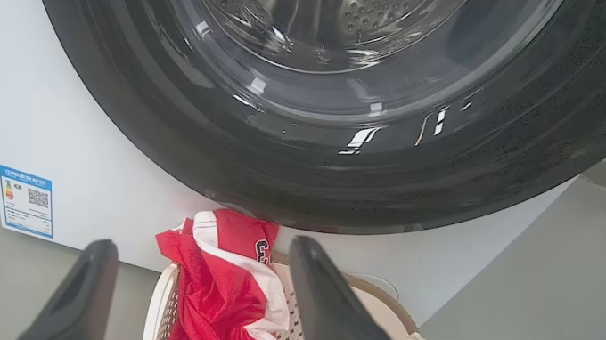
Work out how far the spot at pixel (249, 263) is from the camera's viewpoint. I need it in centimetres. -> 48.2cm
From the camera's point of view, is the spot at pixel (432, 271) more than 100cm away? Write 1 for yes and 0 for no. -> 0
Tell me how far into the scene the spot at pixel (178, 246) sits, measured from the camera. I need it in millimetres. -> 468mm
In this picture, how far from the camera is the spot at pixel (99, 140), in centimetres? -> 46.4cm
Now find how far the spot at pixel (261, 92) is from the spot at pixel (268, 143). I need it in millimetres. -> 56mm
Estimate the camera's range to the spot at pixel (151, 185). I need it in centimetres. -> 50.2cm
